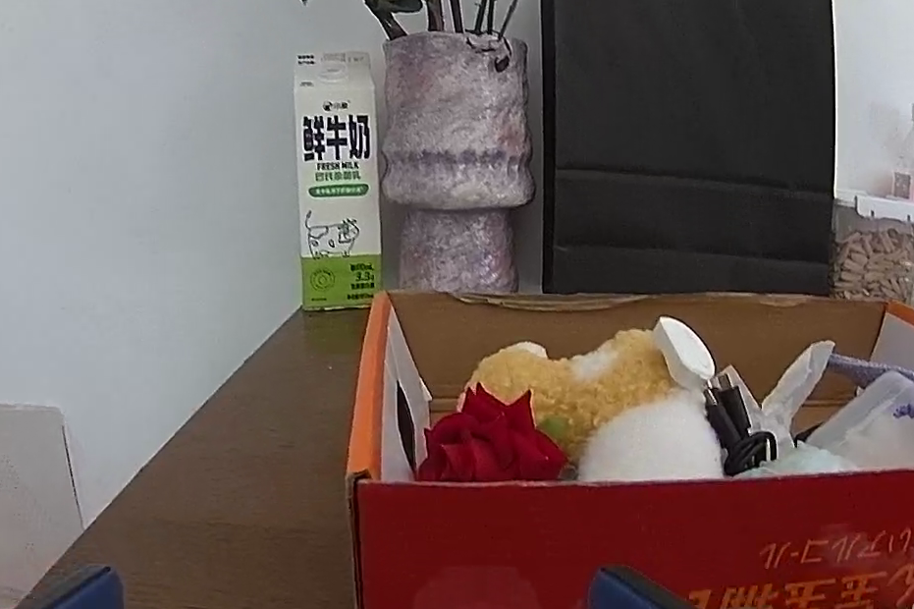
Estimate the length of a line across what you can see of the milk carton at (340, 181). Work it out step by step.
True size ≈ 6.9 cm
Endpoints: (299, 183), (377, 180)
Apparent size = √((377 - 299)² + (183 - 180)²) = 78 px
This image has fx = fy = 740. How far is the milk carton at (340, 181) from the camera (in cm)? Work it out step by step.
Depth = focal length × true size / apparent size = 740 × 6.9 / 78 = 65.5 cm
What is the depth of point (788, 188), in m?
0.529
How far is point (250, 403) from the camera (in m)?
0.448
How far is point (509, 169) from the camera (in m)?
0.582
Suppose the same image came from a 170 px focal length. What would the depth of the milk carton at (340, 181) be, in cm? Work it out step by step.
Depth = focal length × true size / apparent size = 170 × 6.9 / 78 = 15.0 cm
